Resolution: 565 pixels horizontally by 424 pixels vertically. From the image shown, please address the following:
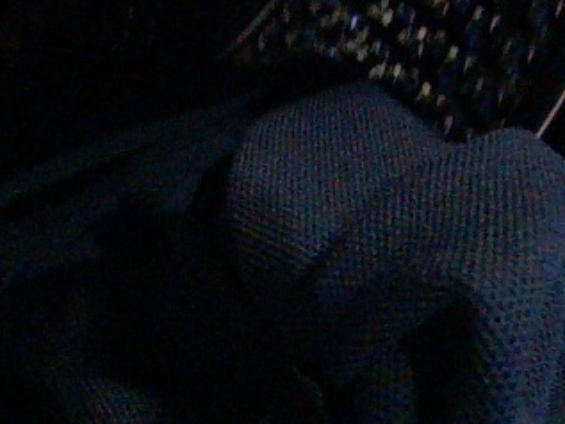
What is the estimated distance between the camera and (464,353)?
0.07 metres

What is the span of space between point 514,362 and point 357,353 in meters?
0.01

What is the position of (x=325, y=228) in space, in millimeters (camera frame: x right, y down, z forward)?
(5, 2, 87)

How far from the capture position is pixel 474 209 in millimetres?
74

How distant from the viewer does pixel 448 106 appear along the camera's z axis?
17.48 inches

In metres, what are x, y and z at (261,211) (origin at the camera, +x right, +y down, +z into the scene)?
(-0.003, 0.000, 0.095)

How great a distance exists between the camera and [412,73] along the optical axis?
0.47 meters

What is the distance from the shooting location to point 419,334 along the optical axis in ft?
0.23

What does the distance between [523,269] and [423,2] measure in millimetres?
425

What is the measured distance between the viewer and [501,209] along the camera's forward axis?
0.243 ft

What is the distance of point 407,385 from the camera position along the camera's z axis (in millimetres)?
70

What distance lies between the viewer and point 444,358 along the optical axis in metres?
0.07

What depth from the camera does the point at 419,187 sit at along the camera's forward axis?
8.0 cm

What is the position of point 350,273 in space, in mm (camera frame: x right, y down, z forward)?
(8, 7, 79)

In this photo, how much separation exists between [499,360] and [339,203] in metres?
0.03
